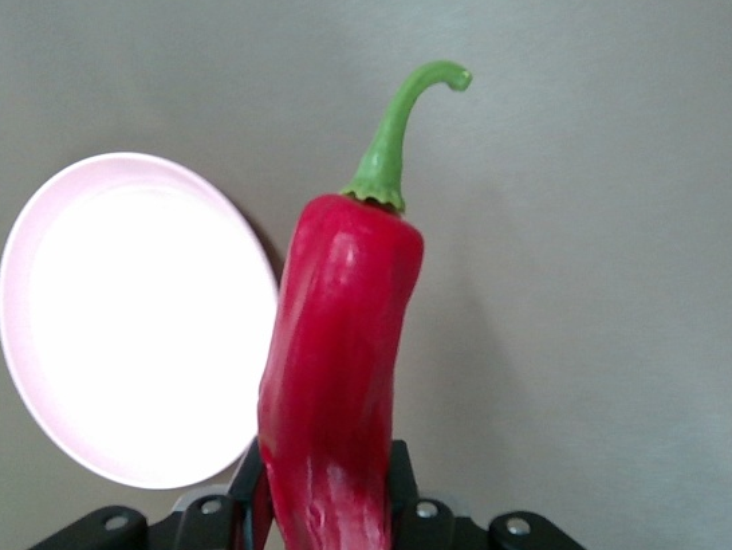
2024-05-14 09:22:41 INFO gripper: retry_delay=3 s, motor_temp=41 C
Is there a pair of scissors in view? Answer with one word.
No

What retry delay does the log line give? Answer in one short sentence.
The retry delay is 3 s.

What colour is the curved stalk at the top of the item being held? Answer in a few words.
Bright green.

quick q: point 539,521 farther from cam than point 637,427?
No

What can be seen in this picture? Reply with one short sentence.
A red pepper is held between black gripper fingers, with a bright round white object beside it and a plain grey background.

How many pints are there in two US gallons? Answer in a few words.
16 pints.

